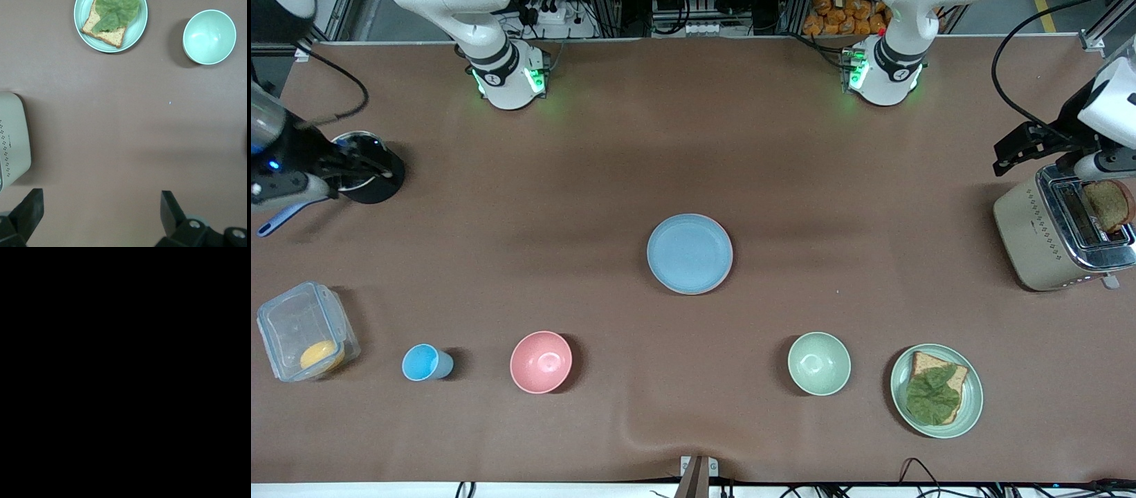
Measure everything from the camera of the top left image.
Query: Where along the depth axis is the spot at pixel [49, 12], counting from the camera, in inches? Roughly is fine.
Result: 22 inches.
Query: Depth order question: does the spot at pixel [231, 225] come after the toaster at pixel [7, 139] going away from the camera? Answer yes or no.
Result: Yes.
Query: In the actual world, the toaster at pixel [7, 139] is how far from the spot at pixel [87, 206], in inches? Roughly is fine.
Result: 13 inches.
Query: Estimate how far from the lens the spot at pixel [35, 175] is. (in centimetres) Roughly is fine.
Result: 61 centimetres.
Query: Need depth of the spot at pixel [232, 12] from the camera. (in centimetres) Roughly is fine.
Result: 56 centimetres.
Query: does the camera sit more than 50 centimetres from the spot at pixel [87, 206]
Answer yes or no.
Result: Yes.
